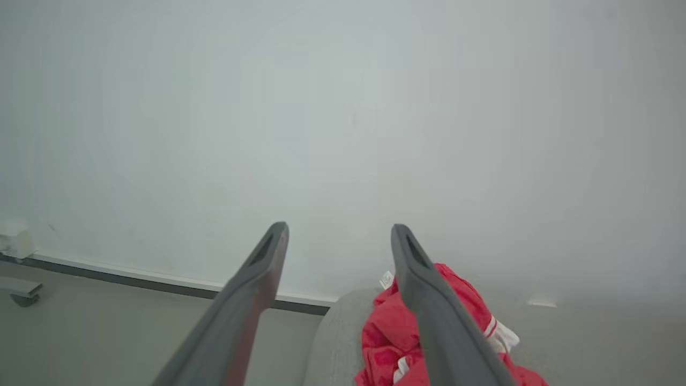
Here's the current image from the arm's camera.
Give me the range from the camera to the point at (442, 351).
2.5 inches
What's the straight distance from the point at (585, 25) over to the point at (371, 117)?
16.3 inches
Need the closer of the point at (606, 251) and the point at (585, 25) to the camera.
the point at (585, 25)
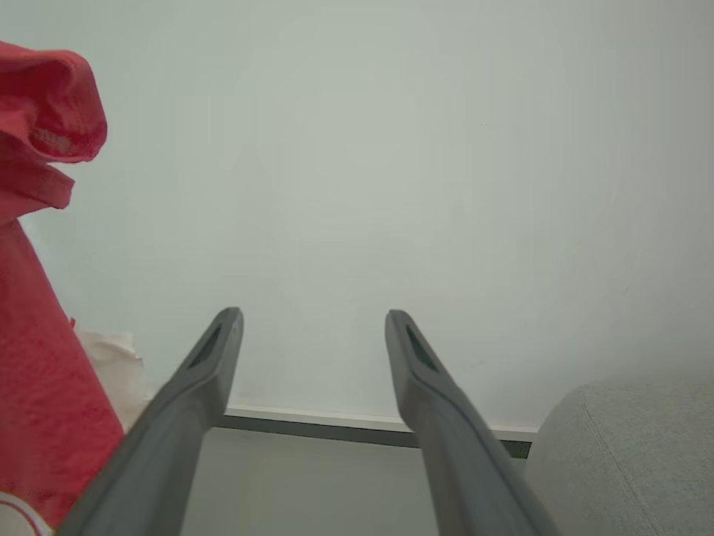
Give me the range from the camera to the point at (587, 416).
15.0 inches
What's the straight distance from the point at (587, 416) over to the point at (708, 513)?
5.3 inches
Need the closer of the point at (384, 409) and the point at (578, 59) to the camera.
the point at (578, 59)
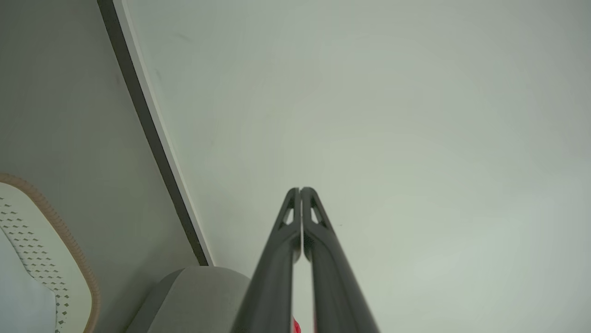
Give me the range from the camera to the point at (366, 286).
39.6 inches
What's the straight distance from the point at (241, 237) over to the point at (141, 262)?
13.3 inches
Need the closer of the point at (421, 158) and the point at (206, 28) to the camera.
the point at (206, 28)
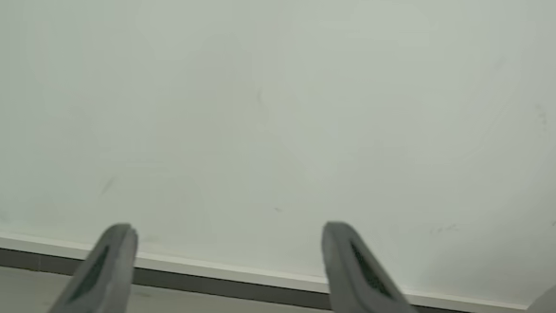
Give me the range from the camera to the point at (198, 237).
30.5 inches
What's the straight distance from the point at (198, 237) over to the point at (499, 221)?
20.6 inches
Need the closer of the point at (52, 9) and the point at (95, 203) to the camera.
the point at (52, 9)
